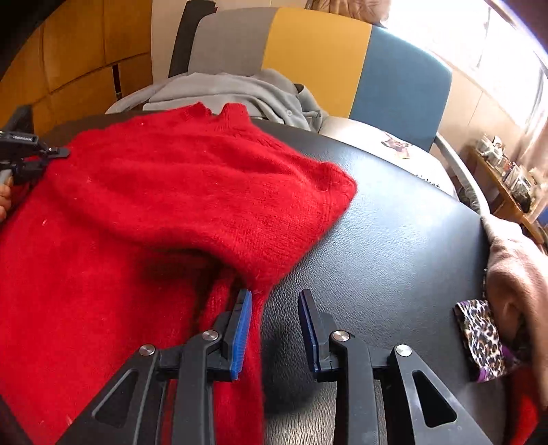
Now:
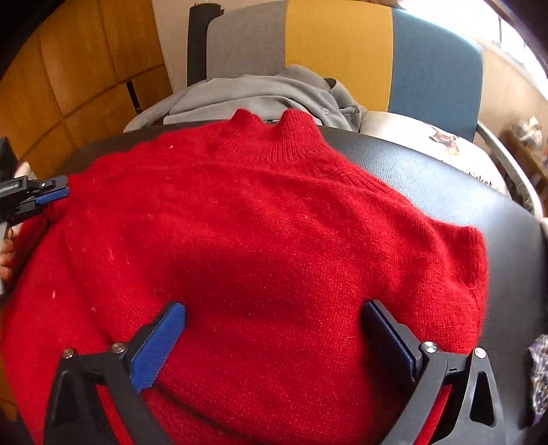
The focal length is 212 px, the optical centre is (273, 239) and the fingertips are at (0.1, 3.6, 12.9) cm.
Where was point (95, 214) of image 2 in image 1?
[79, 167]
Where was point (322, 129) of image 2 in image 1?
[276, 124]
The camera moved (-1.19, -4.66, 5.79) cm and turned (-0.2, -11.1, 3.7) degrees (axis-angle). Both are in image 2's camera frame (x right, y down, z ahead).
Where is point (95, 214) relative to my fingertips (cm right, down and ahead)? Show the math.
In image 1: (79, 167)
Lens distortion: too large to triangulate
Estimated depth ≈ 15.4 cm
Right of the camera ≈ -17.8 cm
Down from the camera ≈ -2.5 cm
Offset = (right, down, depth) − fingertips = (-17.8, -2.5, 15.4) − (0.1, 3.6, 12.9) = (-17.9, -6.1, 2.5) cm
Between the fingers? no
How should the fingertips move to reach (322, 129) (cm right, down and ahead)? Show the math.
In image 1: (276, 124)
Lens distortion: too large to triangulate
Estimated depth ≈ 26.0 cm
Right of the camera ≈ 6.8 cm
Down from the camera ≈ -15.4 cm
Offset = (right, down, depth) − fingertips = (6.8, -15.4, 26.0) − (0.1, 3.6, 12.9) = (6.7, -19.0, 13.1) cm
Between the fingers? no
